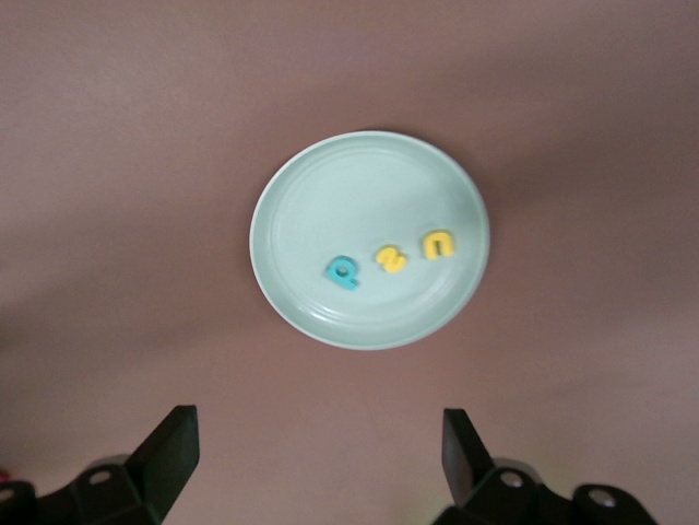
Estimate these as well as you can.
distance camera the spot at (x=271, y=436)
A. 5.109 meters B. 1.069 meters C. 0.489 meters D. 2.337 meters
C.
Could you tell me how far apart the spot at (x=560, y=261) and the spot at (x=162, y=185) really are?
A. 0.599 meters B. 0.360 meters
B.
In this picture, how far from the camera is the spot at (x=156, y=100)?
A. 0.171 meters B. 0.326 meters
B.
What's the range from the camera to the spot at (x=613, y=358)?
A. 0.436 meters B. 0.728 meters C. 0.261 meters D. 0.157 meters
A.
Which of the spot at (x=473, y=81) and the spot at (x=560, y=261) is at the front, depth-wise?
A. the spot at (x=473, y=81) B. the spot at (x=560, y=261)
A.
